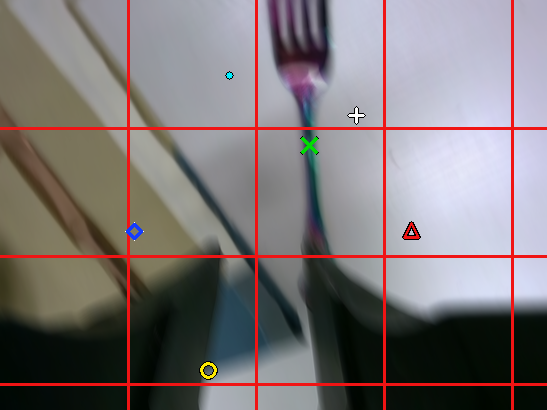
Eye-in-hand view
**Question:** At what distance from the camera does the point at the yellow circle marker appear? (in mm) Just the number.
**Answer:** 108

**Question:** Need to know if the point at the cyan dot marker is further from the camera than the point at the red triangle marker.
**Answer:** Nope

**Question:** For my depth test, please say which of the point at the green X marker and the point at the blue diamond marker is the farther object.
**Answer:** point at the blue diamond marker

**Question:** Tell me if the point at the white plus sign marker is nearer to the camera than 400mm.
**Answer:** Yep

